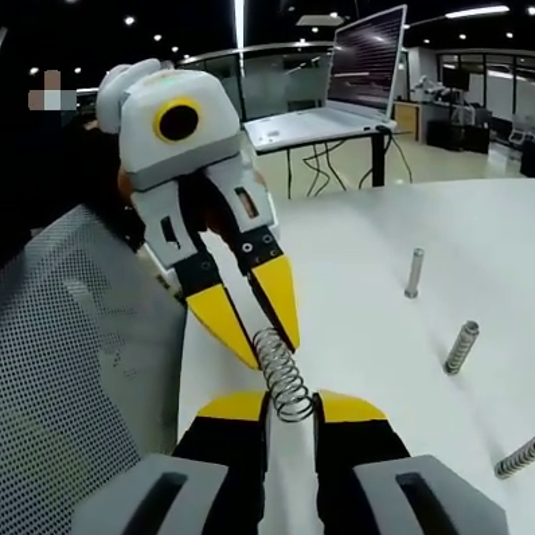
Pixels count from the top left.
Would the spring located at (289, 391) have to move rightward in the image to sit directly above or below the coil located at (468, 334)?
Yes.

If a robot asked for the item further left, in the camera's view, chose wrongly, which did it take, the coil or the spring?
The coil.

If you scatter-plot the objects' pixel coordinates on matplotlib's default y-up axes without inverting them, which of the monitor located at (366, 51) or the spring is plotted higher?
The spring.

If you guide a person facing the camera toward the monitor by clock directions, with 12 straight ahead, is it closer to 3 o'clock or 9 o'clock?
9 o'clock.

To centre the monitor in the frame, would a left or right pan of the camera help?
Right.

